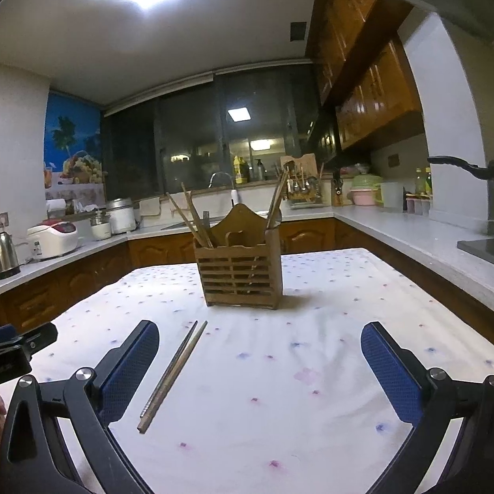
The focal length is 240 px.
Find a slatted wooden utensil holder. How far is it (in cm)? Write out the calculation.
Pixel: (241, 272)
Opposite edges: (234, 206), (241, 305)
Size in the image = sqrt((241 - 234)^2 + (305 - 206)^2) = 99 px
True size ≈ 18.6 cm
Distance from the camera = focal length * true size / size in the image = 240 * 18.6 / 99 = 45.1 cm
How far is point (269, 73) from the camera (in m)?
1.838
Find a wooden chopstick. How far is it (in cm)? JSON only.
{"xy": [164, 389], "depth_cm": 23.1}
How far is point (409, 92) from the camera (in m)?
0.677
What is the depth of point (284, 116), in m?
1.929
